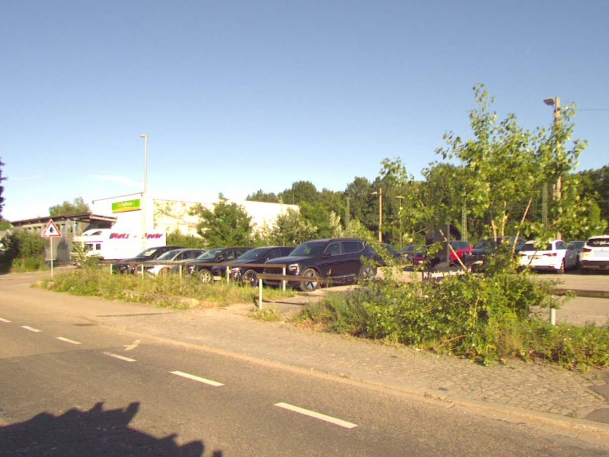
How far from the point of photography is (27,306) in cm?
1697

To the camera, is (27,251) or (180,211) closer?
(27,251)

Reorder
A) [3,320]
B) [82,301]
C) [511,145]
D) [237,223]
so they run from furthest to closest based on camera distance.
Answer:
[237,223] > [82,301] > [3,320] > [511,145]

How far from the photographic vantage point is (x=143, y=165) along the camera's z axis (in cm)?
3099

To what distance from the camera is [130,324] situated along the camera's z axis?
11857 mm

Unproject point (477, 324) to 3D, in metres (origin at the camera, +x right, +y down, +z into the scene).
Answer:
(2.76, 1.48, 7.82)

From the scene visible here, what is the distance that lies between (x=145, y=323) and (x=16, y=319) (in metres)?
4.50

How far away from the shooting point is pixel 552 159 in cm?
767

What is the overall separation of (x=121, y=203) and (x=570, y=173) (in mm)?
59596

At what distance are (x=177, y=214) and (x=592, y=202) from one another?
56.3 m

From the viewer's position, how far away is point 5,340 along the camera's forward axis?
9934 mm

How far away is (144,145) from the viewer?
31.1 meters

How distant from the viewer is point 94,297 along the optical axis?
16236 mm

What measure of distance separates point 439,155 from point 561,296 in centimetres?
264

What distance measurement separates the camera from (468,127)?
7.48 meters

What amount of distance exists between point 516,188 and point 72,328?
10.2 meters

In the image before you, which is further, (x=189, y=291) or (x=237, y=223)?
(x=237, y=223)

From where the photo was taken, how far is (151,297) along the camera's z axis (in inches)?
568

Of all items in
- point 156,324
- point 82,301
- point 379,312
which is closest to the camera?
point 379,312

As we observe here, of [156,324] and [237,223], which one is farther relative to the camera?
[237,223]

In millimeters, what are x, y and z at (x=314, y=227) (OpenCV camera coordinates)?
(891, -58, 42303)

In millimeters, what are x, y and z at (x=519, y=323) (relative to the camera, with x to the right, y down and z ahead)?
(3199, 1381, 7315)

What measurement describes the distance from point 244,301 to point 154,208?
4671cm
